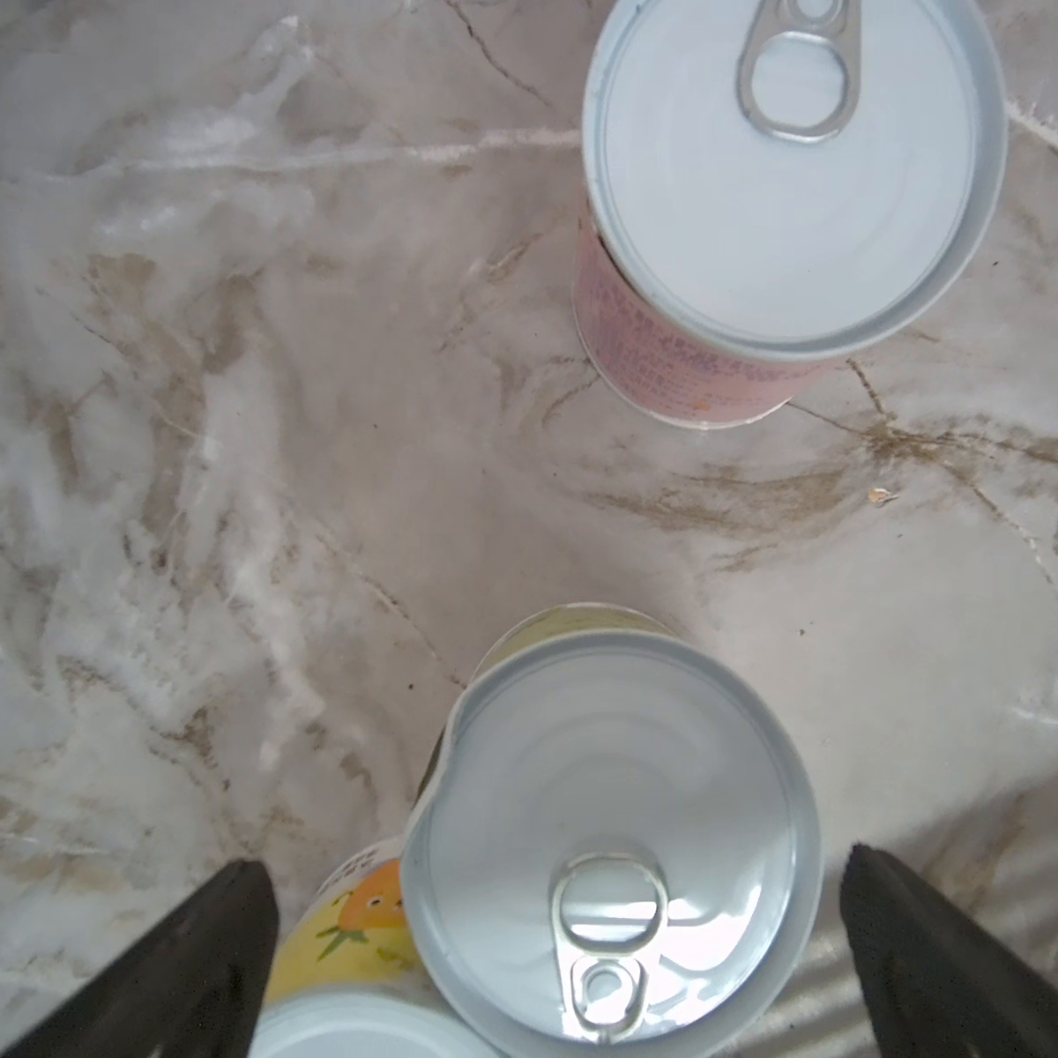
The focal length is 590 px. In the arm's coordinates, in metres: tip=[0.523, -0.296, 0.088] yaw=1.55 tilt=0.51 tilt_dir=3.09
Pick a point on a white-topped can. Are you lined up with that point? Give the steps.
White-topped can: pixel (795, 130)
Going straight down, the gripper lands at: (559, 857)
Offset right in the image ≈ 0.042 m
Offset up in the image ≈ 0.120 m
Image right, in the arm's axes = (cos(yaw), sin(yaw)) = (cos(1.55), sin(1.55)) = (0.021, 1.000)
Image up, in the arm's axes = (-sin(yaw), cos(yaw)) = (-1.000, 0.021)
Move = offset right × image right + offset up × image up = 0.042 × (0.021, 1.000) + 0.120 × (-1.000, 0.021) = (-0.119, 0.045) m
Goal = tip + move = (0.523, -0.296) + (-0.119, 0.045) = (0.404, -0.251) m
Distance to move = √((-0.119)² + 0.045²) = 0.127 m
Lined up (within 0.02 m)? 0.127 ≥ 0.02, so no
